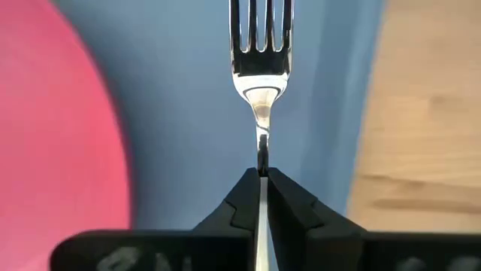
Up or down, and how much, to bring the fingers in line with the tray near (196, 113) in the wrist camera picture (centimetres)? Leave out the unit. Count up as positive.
1.8
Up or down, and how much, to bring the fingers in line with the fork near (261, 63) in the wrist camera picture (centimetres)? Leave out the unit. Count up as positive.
4.8
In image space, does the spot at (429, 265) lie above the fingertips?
No.
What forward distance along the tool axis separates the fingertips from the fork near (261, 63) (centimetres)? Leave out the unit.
1.1
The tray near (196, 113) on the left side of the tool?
Yes.
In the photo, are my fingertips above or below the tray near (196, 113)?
Below.
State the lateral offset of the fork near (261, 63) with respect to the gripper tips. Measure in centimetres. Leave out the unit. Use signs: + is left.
0.2
